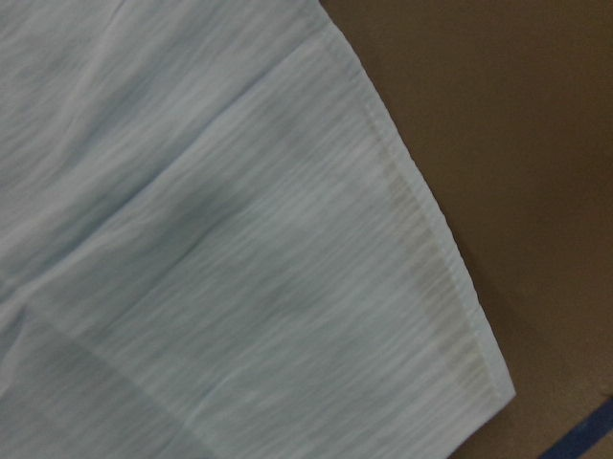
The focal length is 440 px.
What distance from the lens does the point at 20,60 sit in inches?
6.76

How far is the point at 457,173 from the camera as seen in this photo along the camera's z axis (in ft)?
0.579

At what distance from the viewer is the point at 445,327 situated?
173 mm

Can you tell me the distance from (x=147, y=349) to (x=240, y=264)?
48 mm

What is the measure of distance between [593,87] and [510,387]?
0.409ft

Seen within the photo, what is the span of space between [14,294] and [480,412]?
18.4 centimetres

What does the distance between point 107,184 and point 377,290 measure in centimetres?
11.2

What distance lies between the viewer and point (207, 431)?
0.168 metres

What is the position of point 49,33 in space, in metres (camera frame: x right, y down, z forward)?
(-0.101, -0.076, 0.173)

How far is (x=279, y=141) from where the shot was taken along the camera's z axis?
0.569ft

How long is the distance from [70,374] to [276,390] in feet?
0.256

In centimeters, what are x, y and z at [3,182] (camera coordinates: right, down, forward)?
(-11.7, -1.8, 16.9)

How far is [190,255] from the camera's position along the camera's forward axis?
0.169 metres

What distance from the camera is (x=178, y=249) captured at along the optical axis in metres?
0.169

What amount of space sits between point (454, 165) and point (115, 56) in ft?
0.461

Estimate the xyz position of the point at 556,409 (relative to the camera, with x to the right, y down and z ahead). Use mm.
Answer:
(98, 71, 173)

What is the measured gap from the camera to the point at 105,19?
0.570 feet

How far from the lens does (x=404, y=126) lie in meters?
0.177
